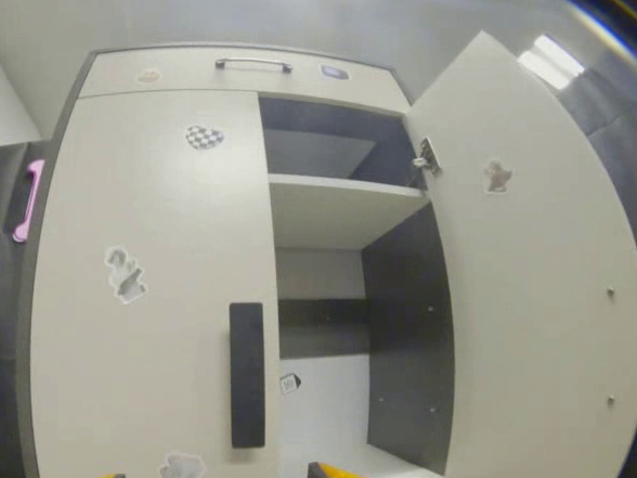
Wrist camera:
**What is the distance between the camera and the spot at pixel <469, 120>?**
39.4 cm.

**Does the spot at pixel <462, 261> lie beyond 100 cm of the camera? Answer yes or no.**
No.

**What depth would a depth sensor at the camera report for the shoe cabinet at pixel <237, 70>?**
49.4 cm.

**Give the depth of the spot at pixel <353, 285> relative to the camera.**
71.9 cm.

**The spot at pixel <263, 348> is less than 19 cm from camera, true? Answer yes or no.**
No.

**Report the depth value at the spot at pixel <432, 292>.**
50.3 cm.

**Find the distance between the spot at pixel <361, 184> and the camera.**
48.8 cm.

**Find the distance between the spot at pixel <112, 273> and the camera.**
30.6 cm.

